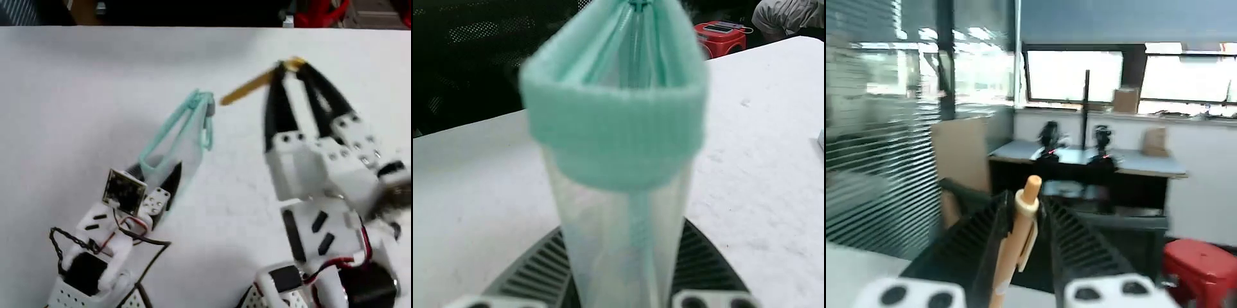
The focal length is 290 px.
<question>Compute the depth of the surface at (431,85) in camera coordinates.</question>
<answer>approx. 491 mm</answer>
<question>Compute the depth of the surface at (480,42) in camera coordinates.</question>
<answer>approx. 444 mm</answer>
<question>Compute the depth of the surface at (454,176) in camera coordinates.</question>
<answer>approx. 354 mm</answer>
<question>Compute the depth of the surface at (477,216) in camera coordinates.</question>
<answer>approx. 303 mm</answer>
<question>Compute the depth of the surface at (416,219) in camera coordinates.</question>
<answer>approx. 310 mm</answer>
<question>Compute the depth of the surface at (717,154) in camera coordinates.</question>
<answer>approx. 327 mm</answer>
